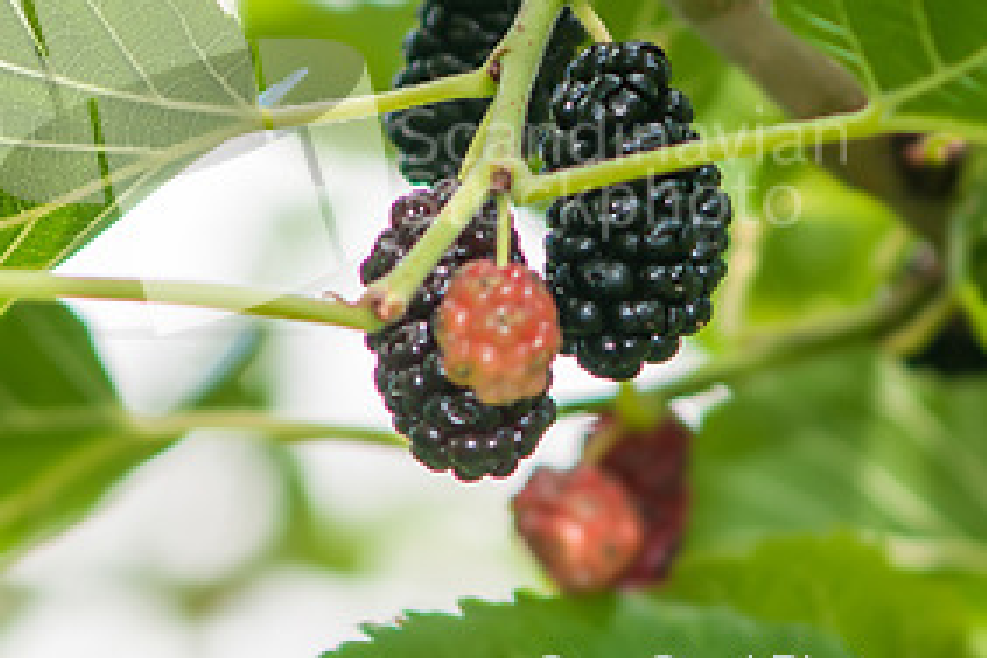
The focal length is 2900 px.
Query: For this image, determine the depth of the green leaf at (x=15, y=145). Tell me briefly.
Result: Approximately 205 millimetres.
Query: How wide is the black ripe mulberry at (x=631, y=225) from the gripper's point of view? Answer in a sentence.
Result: My estimate is 13 millimetres.
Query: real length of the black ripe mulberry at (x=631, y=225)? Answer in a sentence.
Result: It's 23 millimetres long.
